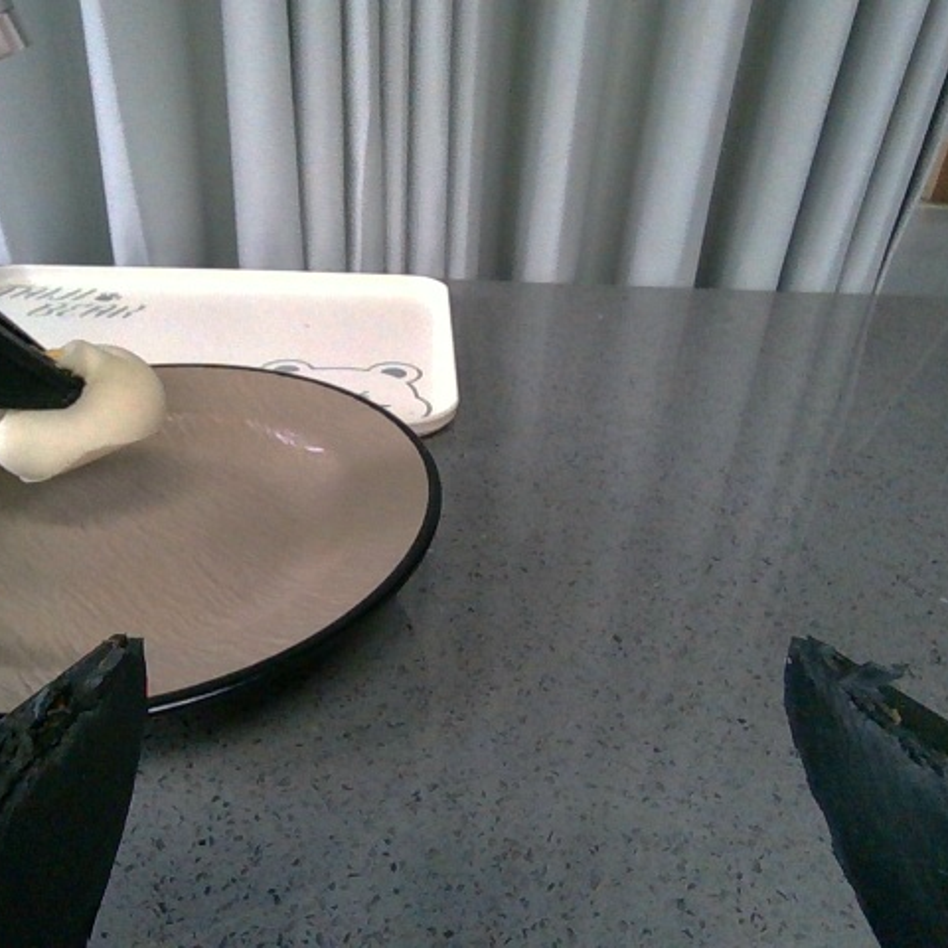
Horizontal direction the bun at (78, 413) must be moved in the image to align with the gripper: right.
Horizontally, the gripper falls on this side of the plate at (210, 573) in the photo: right
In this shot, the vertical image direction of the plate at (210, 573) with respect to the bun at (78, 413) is down.
